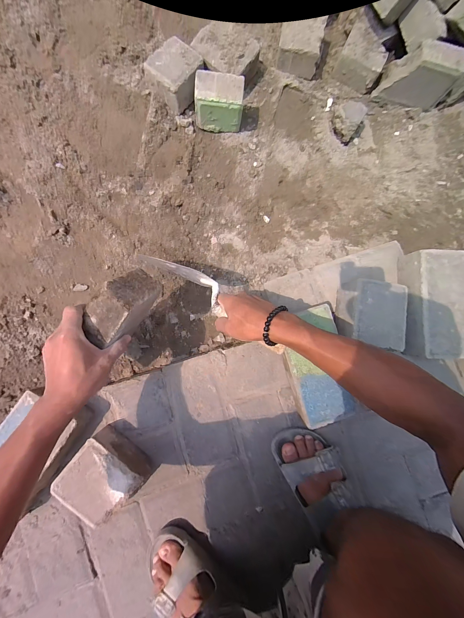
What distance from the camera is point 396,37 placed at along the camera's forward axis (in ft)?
1.811

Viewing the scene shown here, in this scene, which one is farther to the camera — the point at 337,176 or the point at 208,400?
the point at 337,176

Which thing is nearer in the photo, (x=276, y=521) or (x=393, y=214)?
(x=276, y=521)

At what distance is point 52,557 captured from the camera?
42.8 centimetres

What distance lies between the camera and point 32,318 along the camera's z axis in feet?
1.678

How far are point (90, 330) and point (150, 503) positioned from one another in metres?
0.363

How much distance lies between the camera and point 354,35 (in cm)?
55.1

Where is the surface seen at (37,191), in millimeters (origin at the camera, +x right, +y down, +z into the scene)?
(-426, -257, 524)

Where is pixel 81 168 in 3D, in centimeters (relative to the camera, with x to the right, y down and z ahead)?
(-34.1, -32.0, 54.3)

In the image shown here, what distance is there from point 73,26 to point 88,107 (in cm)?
18.9

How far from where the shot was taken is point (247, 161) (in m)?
0.581

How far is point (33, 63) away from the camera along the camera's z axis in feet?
1.755

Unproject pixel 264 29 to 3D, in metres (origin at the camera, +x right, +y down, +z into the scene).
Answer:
(0.080, -0.686, 0.586)

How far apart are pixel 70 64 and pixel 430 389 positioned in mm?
918

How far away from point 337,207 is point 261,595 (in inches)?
31.48

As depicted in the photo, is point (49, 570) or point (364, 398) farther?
point (49, 570)

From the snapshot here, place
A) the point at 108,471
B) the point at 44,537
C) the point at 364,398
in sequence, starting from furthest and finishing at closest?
1. the point at 44,537
2. the point at 108,471
3. the point at 364,398

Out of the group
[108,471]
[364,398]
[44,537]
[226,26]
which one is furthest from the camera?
[226,26]

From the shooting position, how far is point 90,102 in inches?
21.48

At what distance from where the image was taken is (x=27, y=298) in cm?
51.5

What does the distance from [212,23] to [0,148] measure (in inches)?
21.29

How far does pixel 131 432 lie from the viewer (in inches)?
18.01

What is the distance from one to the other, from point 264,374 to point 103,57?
80.4 centimetres
